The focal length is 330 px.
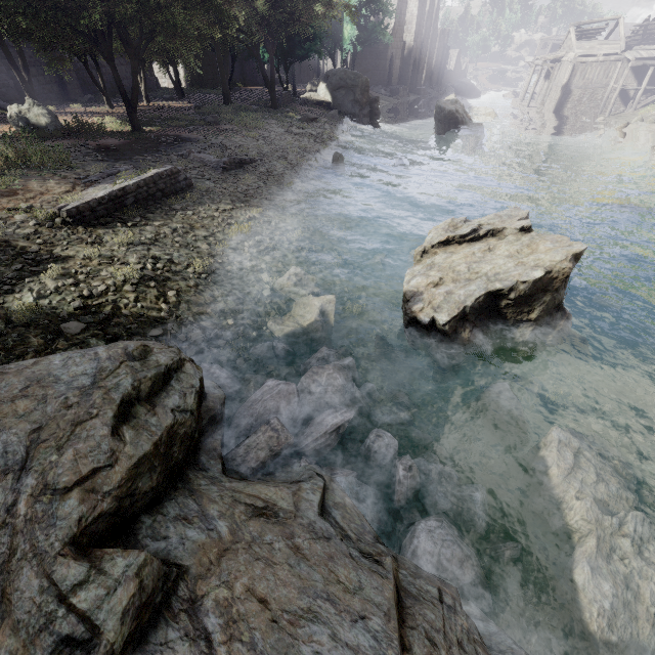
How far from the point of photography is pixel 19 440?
2.81 m

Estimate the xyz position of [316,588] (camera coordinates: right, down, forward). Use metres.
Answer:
(-0.08, 1.95, 2.45)

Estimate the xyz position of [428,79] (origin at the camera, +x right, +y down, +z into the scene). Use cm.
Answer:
(2030, -4997, 6594)

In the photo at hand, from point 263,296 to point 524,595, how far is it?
6.41m

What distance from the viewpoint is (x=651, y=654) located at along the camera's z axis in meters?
3.50

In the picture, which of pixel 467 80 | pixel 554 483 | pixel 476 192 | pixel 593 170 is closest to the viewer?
pixel 554 483

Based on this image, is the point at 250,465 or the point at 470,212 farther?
the point at 470,212

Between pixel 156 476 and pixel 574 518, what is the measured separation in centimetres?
492

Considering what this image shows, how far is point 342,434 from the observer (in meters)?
4.98

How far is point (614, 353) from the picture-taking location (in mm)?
7262

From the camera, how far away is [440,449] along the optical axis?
5.18 meters

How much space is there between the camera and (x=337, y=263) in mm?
9070

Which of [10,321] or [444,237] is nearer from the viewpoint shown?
[10,321]

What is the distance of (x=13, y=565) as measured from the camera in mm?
2168

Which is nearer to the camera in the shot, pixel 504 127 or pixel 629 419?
pixel 629 419

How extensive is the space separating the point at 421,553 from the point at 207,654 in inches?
97.1

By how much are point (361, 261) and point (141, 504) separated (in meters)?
7.96

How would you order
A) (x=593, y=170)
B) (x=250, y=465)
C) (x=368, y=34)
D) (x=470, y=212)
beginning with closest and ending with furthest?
(x=250, y=465)
(x=470, y=212)
(x=593, y=170)
(x=368, y=34)

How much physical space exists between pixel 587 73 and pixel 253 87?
1594 inches

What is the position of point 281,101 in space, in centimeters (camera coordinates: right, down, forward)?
(-365, -1811, 2628)

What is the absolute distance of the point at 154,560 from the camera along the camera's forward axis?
7.54 ft

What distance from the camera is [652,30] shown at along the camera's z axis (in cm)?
3953

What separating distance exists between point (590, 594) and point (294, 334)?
17.8 feet
